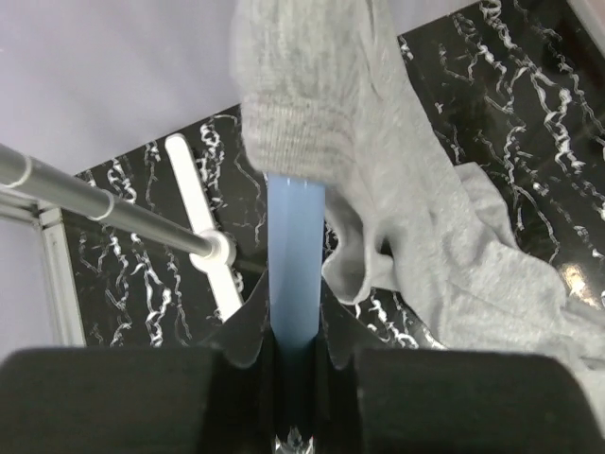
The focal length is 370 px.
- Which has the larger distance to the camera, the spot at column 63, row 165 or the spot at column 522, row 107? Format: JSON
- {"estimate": "spot at column 63, row 165"}
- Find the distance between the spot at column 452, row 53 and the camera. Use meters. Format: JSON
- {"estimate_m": 0.521}
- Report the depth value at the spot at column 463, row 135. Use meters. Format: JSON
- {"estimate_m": 0.495}
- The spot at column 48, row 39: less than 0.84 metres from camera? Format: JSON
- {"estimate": true}
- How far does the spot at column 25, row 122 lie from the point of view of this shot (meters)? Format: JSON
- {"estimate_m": 0.455}
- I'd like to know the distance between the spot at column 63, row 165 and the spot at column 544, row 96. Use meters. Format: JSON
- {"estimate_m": 0.703}
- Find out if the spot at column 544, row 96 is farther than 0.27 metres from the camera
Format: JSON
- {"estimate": true}
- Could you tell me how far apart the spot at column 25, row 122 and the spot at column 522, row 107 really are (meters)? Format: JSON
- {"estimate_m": 0.643}
